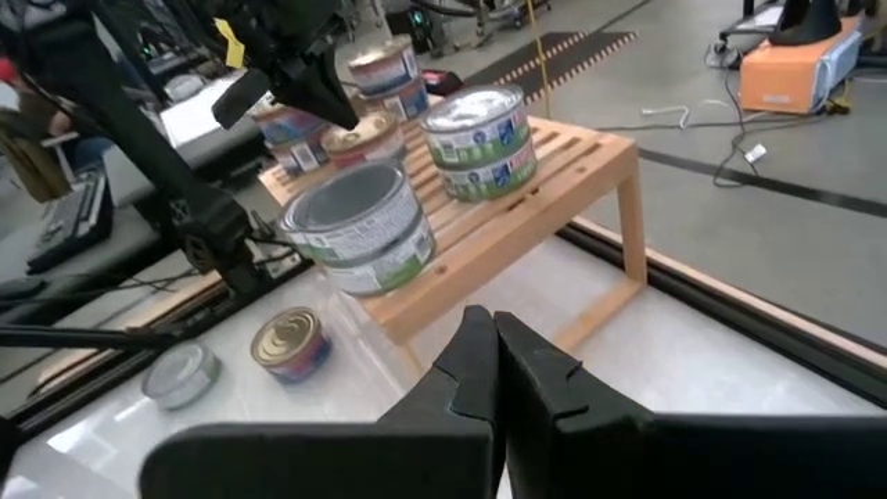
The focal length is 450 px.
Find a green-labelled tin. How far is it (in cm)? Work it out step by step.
Position in the image: (476, 125)
Opposite edges: (427, 143), (524, 110)
Size in the image = sqrt((524 - 427)^2 + (143 - 110)^2) = 102 px
Real size ≈ 7.8 cm
Depth = focal length * real size / size in the image = 450 * 7.8 / 102 = 34.4 cm
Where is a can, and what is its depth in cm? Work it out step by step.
Position in the image: (291, 347)
Opposite edges: (268, 369), (318, 319)
Size in the image = sqrt((318 - 268)^2 + (369 - 319)^2) = 71 px
Real size ≈ 7.6 cm
Depth = focal length * real size / size in the image = 450 * 7.6 / 71 = 48.2 cm
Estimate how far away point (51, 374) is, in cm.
68.6
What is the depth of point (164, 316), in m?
0.723
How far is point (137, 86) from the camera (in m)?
0.749
